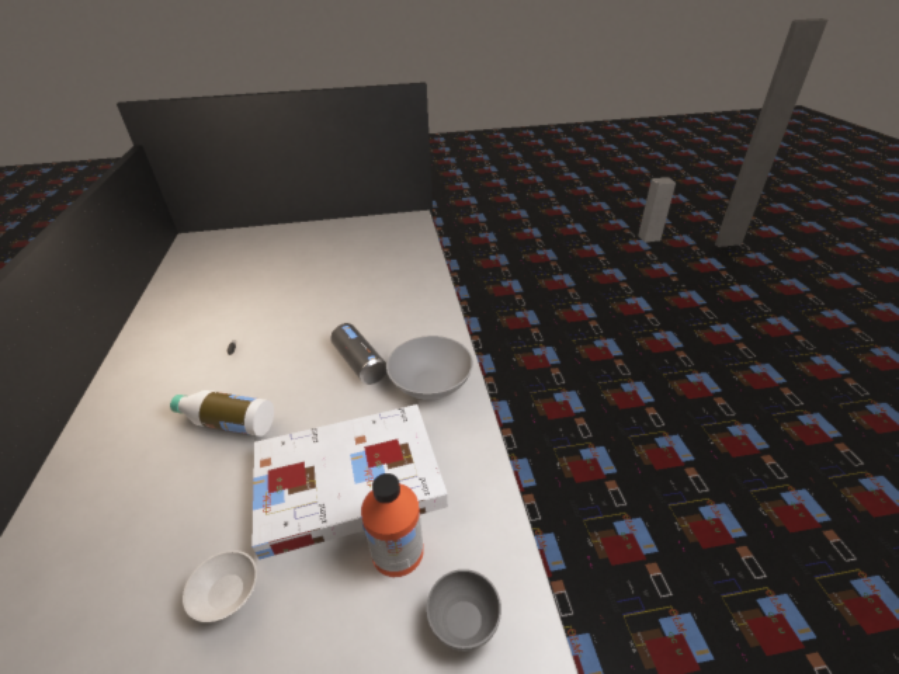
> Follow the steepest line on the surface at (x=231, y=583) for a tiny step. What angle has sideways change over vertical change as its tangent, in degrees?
89°.
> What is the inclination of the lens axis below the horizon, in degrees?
39°.
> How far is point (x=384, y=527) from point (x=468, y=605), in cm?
14.3 cm.
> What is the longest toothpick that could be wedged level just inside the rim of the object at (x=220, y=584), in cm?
7.8 cm.
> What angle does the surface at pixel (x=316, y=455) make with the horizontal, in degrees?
0°.
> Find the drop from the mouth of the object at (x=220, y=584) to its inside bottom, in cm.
1.9 cm.
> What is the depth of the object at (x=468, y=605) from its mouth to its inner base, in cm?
3.4 cm.
